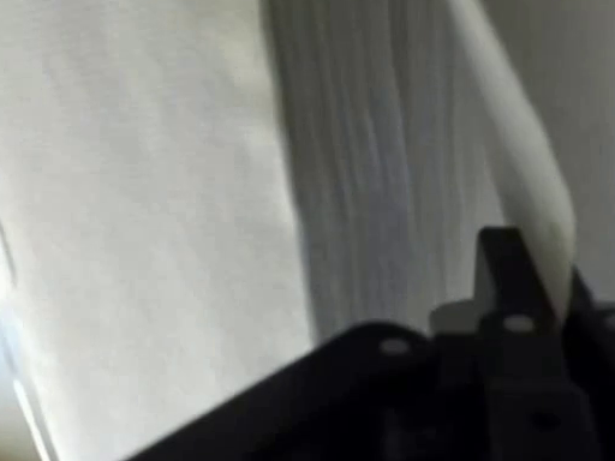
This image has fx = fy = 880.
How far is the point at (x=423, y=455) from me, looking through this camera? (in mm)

About 124 mm

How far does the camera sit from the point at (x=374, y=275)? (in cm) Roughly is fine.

About 16 cm

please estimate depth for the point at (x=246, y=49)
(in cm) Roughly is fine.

About 12 cm

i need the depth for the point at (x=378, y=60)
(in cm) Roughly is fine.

About 15 cm

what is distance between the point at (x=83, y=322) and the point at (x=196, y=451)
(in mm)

About 86 mm

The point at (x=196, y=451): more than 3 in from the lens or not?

Yep

